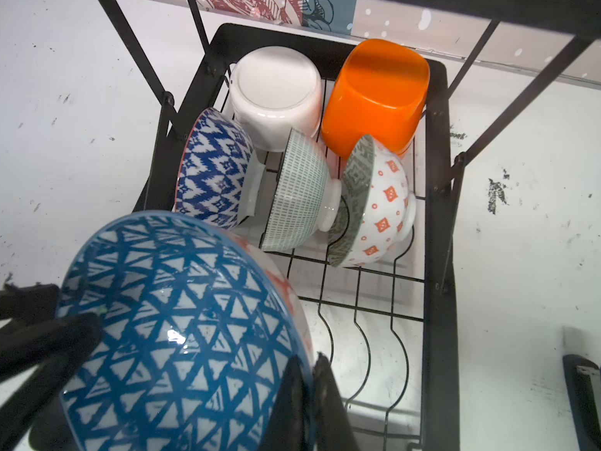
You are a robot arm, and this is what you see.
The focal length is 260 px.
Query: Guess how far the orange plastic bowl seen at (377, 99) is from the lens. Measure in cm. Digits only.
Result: 24.4
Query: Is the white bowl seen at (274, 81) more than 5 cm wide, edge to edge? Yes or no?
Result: yes
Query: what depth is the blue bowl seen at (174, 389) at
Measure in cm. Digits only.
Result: 13.5
